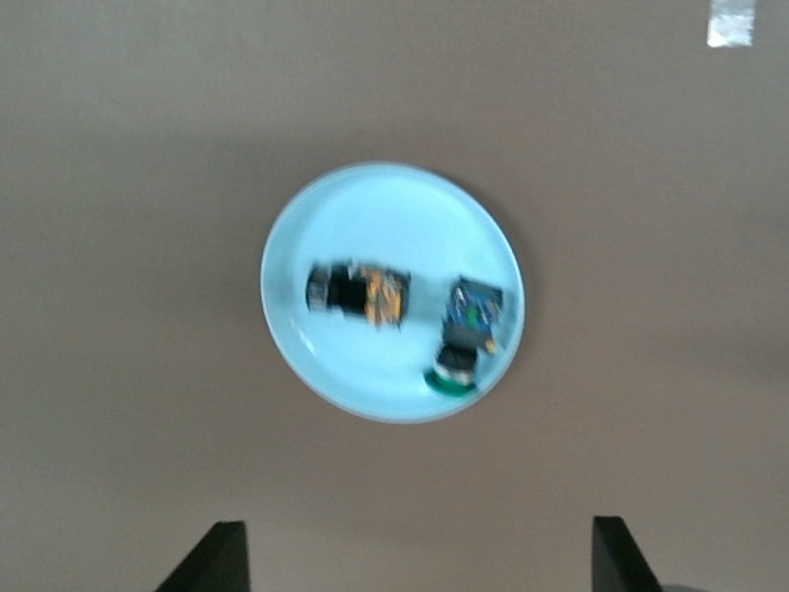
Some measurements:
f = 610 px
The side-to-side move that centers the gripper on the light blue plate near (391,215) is 37 mm to the left.
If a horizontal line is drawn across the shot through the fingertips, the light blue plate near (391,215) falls above it.
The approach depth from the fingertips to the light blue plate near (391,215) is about 255 mm.
